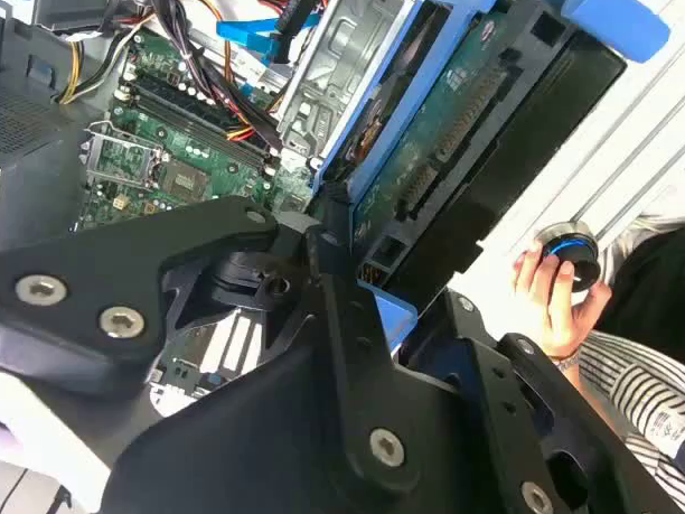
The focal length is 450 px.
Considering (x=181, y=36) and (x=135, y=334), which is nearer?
(x=135, y=334)

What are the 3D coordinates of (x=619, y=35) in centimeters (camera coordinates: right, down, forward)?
(5.3, -4.2, 8.3)

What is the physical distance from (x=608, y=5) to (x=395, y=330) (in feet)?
0.28

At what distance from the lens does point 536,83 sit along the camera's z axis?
3.63 inches

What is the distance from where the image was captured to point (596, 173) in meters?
0.46

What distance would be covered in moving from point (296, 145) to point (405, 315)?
8.01 inches

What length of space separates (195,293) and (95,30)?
31.7 centimetres

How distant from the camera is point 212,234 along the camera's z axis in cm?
9.4

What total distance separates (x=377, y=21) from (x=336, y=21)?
0.03 meters

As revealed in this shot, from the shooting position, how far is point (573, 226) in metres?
0.49

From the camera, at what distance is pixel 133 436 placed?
62mm

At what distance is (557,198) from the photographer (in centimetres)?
47.9

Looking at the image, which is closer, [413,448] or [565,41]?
[413,448]

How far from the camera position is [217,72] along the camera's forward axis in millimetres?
353

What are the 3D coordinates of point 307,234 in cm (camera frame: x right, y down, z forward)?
(-0.9, -0.6, 11.6)

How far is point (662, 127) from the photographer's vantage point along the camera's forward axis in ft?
1.42

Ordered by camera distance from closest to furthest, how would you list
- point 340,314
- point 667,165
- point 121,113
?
point 340,314
point 121,113
point 667,165

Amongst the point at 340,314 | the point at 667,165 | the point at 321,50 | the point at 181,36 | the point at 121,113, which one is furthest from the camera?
the point at 667,165

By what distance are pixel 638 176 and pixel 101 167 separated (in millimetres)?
554

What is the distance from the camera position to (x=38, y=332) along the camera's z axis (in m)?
0.06

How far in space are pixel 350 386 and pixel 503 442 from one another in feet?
0.09

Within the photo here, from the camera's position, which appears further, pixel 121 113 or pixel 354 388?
pixel 121 113

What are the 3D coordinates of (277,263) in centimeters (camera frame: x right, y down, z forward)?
(-1.6, 0.2, 10.6)
